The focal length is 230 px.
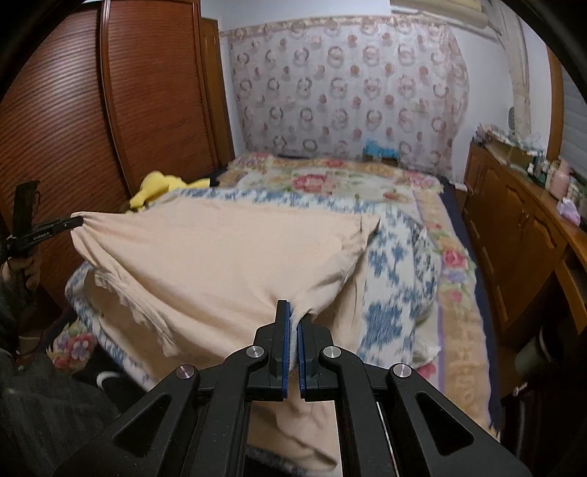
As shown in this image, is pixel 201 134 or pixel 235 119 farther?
pixel 235 119

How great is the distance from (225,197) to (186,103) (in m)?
1.062

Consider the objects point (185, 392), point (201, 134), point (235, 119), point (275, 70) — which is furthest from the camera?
point (235, 119)

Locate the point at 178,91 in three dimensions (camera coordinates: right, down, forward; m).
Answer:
(-0.700, -0.983, 1.005)

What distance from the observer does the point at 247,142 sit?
2.226 meters

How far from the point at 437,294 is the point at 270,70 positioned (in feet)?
7.294

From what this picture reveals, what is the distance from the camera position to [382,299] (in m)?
0.305

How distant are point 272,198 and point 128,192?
91.1 cm

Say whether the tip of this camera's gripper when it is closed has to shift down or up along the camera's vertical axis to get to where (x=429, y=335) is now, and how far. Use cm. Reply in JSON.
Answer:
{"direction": "down", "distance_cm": 19.3}

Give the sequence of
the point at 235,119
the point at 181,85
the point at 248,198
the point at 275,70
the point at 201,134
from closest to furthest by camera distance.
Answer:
the point at 248,198 < the point at 181,85 < the point at 201,134 < the point at 275,70 < the point at 235,119

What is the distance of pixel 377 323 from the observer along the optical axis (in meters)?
0.277

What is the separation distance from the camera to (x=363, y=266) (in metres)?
0.342

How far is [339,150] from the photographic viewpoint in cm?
197.6

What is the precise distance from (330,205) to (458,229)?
86.2 cm

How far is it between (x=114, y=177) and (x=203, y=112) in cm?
76.7

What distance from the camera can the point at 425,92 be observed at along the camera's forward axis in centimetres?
133.4

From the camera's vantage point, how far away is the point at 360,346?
0.254m

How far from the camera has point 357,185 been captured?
1331 mm

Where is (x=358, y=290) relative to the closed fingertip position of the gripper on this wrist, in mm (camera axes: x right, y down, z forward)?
(88, 15, 174)

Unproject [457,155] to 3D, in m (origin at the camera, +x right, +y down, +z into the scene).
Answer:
(1.480, -0.884, 1.543)

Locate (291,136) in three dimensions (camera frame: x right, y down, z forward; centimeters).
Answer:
(-2.6, -113.8, 204.8)

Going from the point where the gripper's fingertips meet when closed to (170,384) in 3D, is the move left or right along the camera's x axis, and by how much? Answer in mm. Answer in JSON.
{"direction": "left", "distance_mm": 44}

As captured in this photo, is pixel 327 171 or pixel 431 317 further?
pixel 327 171

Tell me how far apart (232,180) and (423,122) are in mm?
1667

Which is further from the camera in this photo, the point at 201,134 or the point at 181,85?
the point at 201,134

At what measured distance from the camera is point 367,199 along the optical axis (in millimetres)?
1200

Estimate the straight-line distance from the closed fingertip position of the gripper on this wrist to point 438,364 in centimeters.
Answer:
54.0
